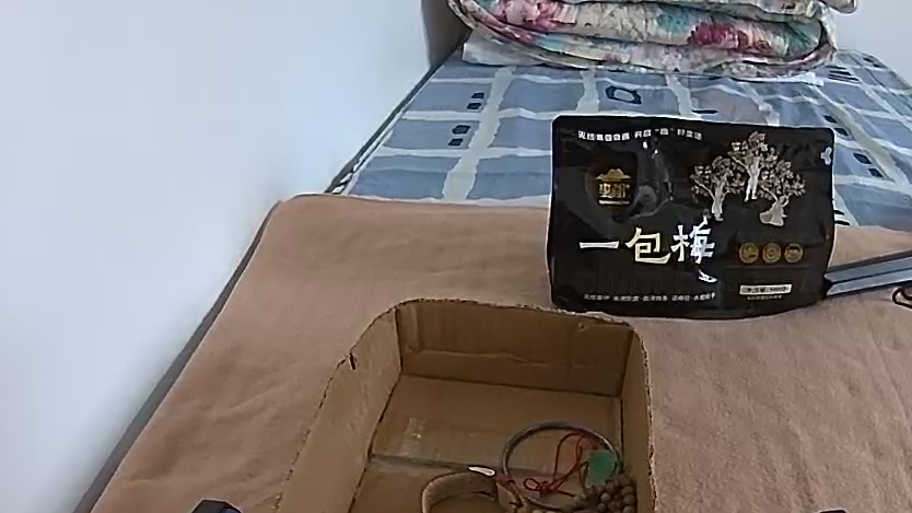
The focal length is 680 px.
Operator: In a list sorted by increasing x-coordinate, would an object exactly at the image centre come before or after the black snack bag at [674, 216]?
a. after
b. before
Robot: b
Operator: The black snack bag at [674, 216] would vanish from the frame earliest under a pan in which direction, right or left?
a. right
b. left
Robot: b
